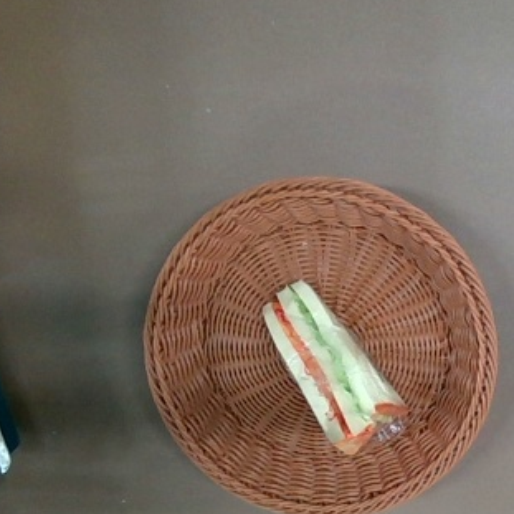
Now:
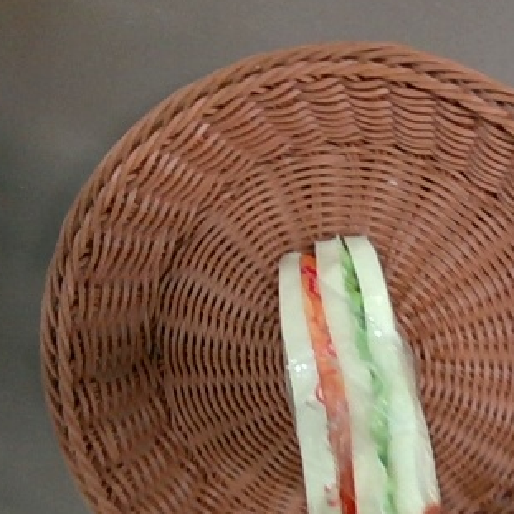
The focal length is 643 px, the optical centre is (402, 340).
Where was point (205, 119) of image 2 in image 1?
[193, 256]
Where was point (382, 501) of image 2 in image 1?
[354, 409]
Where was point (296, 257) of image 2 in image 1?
[270, 305]
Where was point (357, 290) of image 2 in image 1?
[307, 311]
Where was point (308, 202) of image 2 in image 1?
[263, 273]
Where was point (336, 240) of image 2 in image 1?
[286, 288]
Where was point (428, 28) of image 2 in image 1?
[289, 151]
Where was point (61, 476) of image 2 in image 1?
[192, 480]
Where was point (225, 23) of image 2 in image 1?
[179, 193]
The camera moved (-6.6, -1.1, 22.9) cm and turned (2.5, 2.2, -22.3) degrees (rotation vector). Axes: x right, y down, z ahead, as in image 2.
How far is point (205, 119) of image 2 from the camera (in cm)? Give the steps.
Match in image 1: (193, 256)
Lens distortion: small
Without the rotation = (193, 256) rotated by (-2.5, -2.2, 22.3) degrees = (210, 205)
Disparity in y = 205 - 119 = 86 px
Pixels from centre = 205 - 340 = -135 px
Depth = (focal length * move down - pixels from centre * move ahead) / disparity = (643 * (-1.1) - (-135) * 22.9) / 86 = (-707.3 - (-3091.5)) / 86 = 2384.2 / 86 = 27.7 cm
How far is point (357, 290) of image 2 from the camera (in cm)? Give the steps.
Match in image 1: (307, 311)
Lens distortion: small
Without the rotation = (307, 311) rotated by (-2.5, -2.2, 22.3) degrees = (295, 300)
Disparity in x = 295 - 357 = -62 px
Pixels from centre = 295 - 402 = -107 px
Depth = (focal length * move right - pixels from centre * move ahead) / disparity = (643 * (-6.6) - (-107) * 22.9) / (-62) = (-4243.8 - (-2450.3)) / (-62) = -1793.5 / (-62) = 28.9 cm
